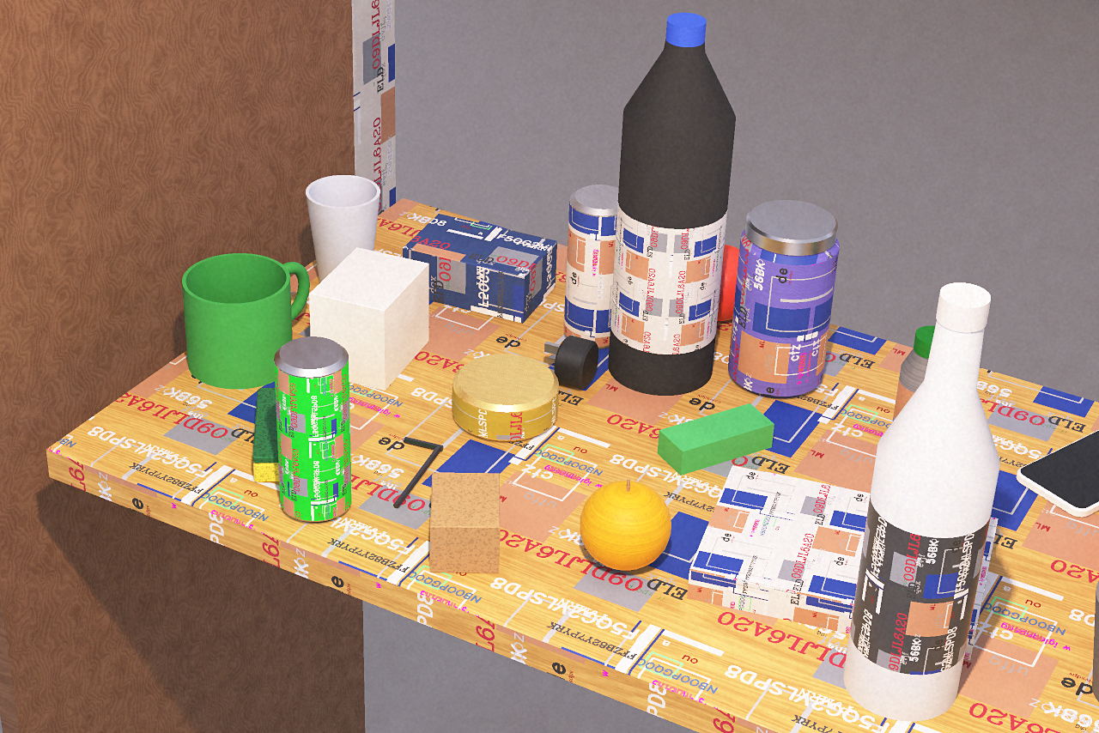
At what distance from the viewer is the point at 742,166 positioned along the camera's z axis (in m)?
3.790

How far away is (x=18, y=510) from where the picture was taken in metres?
1.622

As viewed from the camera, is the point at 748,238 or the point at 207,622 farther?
the point at 207,622

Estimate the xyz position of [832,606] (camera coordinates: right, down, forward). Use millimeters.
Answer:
(196, 166, 1363)

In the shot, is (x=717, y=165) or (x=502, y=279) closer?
(x=717, y=165)

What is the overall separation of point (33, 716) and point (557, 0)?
3.031 meters

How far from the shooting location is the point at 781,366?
1.602 meters

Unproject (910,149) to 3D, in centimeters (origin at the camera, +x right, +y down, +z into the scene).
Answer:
(71.1, -42.7, 388.0)

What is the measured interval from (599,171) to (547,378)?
7.251 feet

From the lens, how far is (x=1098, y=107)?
13.405 ft

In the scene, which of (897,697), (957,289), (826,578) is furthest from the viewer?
(826,578)

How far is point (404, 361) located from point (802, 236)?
13.62 inches

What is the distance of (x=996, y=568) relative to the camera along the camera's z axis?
1.440 metres

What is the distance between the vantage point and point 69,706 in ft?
5.801

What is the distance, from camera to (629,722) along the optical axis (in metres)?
2.439

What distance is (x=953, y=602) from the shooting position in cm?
124.8

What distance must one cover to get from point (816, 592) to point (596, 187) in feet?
1.441

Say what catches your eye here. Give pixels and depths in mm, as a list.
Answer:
- box [485,267]: 1701 mm
- bottle [926,528]: 1214 mm
